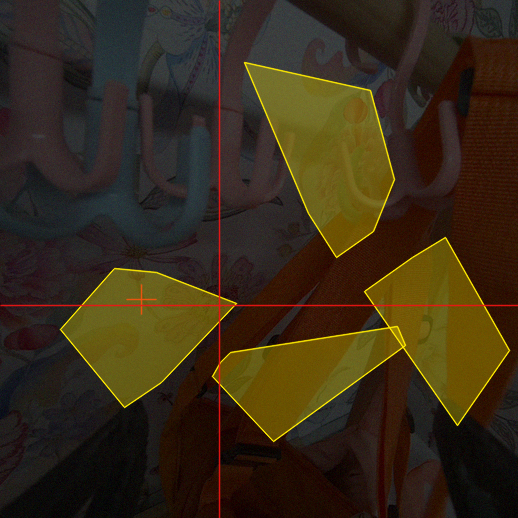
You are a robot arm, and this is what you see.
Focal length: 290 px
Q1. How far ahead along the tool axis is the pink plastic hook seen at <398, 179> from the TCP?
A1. 0.078 m

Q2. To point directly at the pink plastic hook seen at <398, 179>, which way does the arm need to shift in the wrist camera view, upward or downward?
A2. up

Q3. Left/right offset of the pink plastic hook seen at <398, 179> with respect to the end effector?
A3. right: 0.051 m

